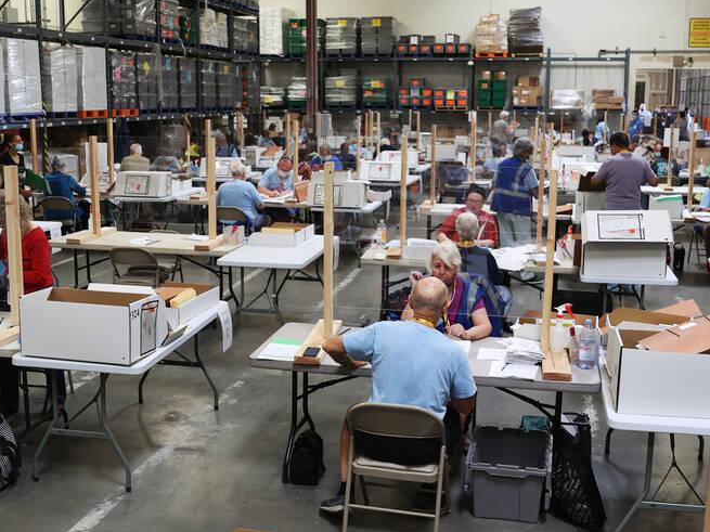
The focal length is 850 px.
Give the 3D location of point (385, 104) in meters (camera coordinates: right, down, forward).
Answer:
(0.80, -4.27, 22.44)

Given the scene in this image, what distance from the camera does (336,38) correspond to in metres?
22.3

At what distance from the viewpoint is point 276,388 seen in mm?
6726

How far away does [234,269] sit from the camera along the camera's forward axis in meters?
10.7

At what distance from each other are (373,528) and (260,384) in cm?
241

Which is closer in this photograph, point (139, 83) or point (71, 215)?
point (71, 215)

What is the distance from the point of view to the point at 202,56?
17752 mm

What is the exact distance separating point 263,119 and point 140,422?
53.6 ft

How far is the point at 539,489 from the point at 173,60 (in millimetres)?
12956

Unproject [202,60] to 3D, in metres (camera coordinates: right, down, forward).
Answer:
(-3.12, -4.20, 17.32)

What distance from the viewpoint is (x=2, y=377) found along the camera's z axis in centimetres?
585

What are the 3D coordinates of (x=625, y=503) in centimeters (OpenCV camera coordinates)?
(154, 135, 485)

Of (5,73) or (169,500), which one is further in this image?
(5,73)

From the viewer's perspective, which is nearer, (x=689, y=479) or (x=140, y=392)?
(x=689, y=479)

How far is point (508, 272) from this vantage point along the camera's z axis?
759 cm

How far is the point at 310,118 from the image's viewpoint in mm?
16579

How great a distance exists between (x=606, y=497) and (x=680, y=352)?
4.07 ft

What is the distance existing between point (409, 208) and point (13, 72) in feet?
19.4

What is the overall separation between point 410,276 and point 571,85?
17886 millimetres

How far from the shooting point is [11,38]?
10.9 meters

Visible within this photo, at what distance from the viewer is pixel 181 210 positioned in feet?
43.3

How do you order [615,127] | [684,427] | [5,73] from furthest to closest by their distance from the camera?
[615,127] → [5,73] → [684,427]

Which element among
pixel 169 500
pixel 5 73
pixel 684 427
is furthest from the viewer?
pixel 5 73
